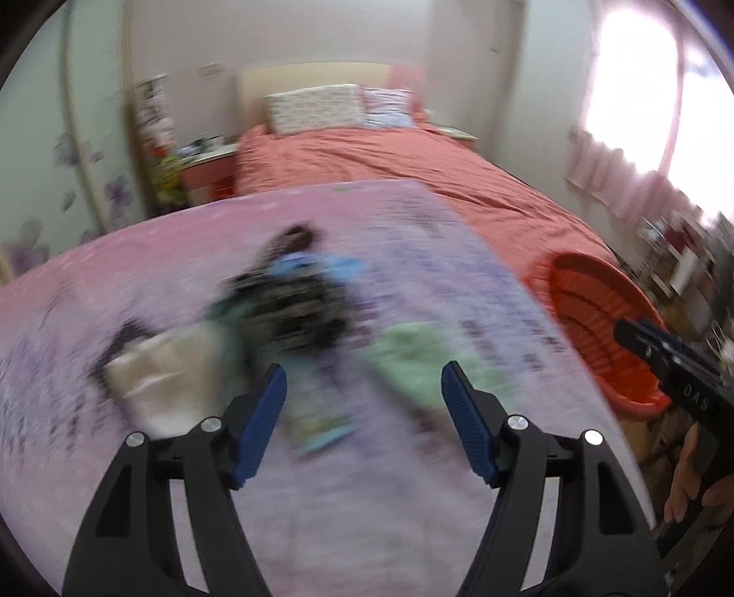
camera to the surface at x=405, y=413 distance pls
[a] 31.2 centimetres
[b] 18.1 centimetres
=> b
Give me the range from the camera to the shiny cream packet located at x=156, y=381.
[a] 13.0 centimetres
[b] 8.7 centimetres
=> a
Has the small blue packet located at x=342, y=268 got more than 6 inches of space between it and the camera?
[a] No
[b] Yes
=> b
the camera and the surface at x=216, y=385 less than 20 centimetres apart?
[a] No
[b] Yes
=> b
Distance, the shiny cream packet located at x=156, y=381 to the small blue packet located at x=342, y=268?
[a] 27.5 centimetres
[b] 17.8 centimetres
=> b
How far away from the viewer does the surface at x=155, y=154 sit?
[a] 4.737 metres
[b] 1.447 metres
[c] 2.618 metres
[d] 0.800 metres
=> b
